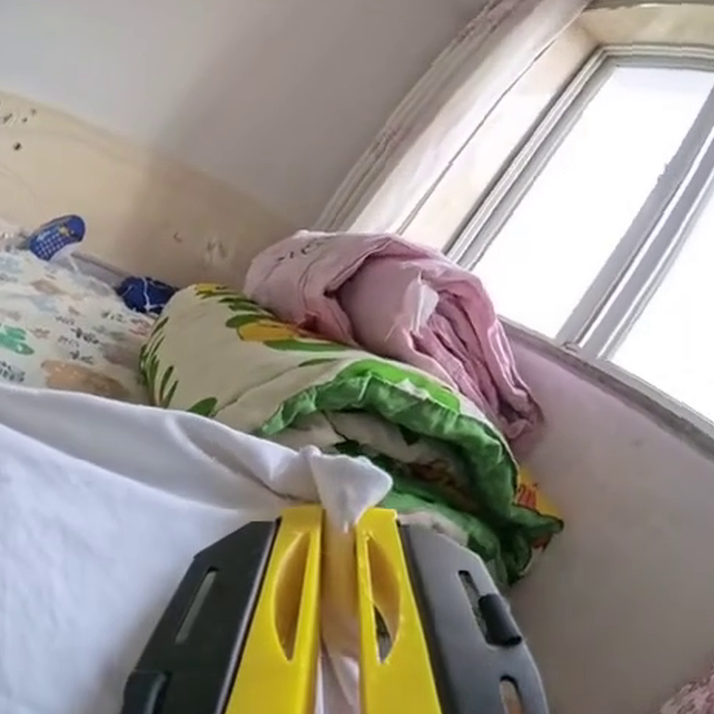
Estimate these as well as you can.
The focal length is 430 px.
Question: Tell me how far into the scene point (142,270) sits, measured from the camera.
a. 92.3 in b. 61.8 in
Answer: a

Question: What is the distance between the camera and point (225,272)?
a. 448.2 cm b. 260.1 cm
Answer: b

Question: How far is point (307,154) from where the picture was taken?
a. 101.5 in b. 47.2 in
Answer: a

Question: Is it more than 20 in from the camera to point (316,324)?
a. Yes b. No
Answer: a

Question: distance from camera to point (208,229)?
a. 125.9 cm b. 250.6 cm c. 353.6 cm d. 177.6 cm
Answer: b

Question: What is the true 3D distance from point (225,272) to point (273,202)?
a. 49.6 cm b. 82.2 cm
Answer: a

